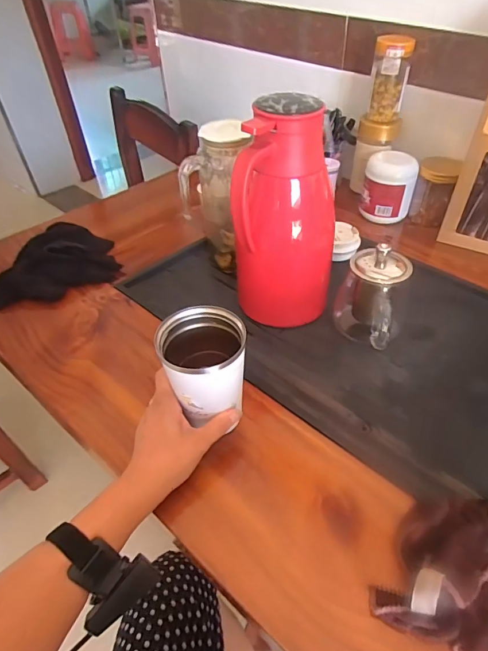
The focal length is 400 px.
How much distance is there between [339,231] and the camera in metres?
0.681

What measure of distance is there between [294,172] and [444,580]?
16.78 inches

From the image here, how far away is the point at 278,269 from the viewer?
0.530 meters

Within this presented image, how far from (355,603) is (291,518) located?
3.54 inches

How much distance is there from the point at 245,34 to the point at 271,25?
80mm

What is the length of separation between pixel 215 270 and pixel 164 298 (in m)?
0.100

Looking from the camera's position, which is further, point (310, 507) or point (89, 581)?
point (310, 507)

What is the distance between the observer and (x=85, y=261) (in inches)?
26.62

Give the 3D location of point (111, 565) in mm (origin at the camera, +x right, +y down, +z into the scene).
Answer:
(-112, 205, 335)

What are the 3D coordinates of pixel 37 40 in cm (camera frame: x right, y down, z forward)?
(-92.4, -127.3, 205.0)

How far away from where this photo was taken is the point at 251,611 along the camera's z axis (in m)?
0.325

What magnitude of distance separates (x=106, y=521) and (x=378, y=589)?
240 mm

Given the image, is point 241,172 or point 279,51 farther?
point 279,51

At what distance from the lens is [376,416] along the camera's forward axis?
46.6 cm

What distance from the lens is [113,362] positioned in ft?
1.756

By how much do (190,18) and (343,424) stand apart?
100.9 centimetres

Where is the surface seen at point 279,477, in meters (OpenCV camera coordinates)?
(0.039, 0.162, 0.411)

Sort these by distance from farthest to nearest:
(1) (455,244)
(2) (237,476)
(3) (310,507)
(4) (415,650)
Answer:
(1) (455,244), (2) (237,476), (3) (310,507), (4) (415,650)

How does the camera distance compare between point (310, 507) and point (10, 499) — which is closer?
point (310, 507)

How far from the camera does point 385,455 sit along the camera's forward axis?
42.9 cm

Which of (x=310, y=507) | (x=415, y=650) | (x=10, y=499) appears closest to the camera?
(x=415, y=650)

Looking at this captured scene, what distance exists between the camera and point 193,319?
1.342ft

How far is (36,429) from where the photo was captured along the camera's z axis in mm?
1080
